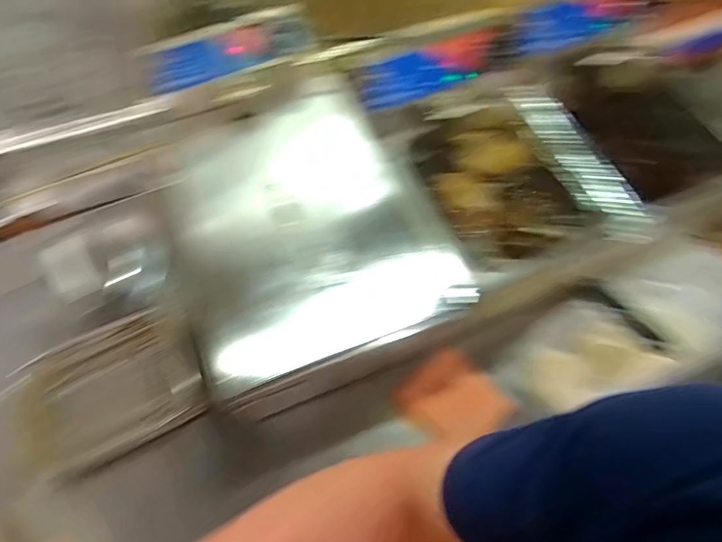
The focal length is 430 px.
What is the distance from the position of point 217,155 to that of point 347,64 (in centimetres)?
33.8

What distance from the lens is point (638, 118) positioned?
699 mm

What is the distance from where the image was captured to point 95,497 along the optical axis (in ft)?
2.303

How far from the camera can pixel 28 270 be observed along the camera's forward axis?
0.891 meters

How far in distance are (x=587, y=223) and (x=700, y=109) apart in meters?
0.339

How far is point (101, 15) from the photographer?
730mm

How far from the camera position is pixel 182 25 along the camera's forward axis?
2.507 ft

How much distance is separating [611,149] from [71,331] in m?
1.048

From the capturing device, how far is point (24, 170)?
2.838 ft

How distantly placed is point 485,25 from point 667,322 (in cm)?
56.4

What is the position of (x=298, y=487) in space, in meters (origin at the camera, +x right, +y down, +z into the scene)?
(-0.058, 0.198, 0.396)

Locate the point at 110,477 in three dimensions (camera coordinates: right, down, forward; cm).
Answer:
(-42.9, 35.1, 71.6)

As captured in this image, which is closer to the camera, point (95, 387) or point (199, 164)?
point (95, 387)

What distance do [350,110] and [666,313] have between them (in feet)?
2.017

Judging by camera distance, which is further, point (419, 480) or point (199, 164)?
point (199, 164)

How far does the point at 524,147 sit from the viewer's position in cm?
75.9

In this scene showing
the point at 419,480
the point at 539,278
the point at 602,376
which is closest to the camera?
the point at 419,480

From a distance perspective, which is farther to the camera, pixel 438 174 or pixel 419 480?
pixel 438 174

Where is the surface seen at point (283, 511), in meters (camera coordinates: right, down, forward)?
(-0.070, 0.214, 0.384)

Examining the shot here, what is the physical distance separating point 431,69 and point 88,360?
2.587 ft

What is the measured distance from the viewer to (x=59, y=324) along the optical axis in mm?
782

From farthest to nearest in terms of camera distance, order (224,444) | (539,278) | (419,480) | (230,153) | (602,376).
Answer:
(230,153) > (224,444) > (602,376) > (539,278) > (419,480)

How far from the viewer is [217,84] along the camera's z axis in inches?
32.16
